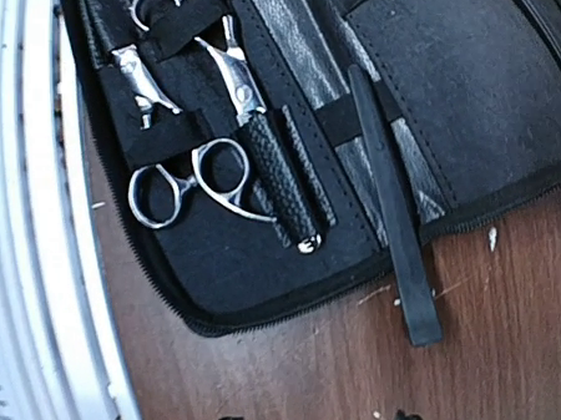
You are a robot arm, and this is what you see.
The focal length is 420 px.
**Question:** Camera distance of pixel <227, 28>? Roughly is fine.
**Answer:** Somewhere near 7 in.

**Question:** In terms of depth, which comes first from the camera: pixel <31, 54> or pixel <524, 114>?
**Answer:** Pixel <524, 114> is nearer the lens.

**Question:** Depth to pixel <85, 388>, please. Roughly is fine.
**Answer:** About 8 in from the camera.

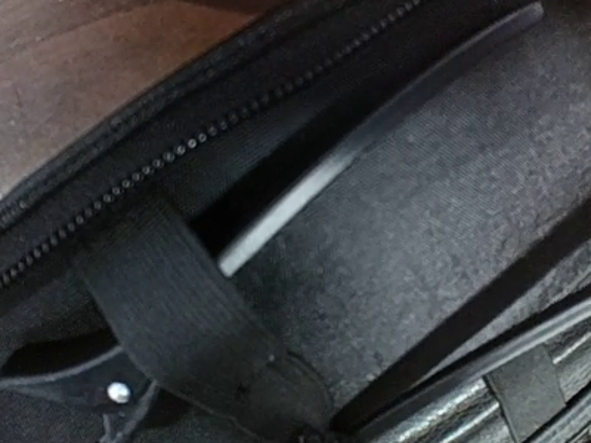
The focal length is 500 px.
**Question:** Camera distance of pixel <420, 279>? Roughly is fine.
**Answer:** Somewhere near 4 in.

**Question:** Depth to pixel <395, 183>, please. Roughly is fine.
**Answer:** About 4 in from the camera.

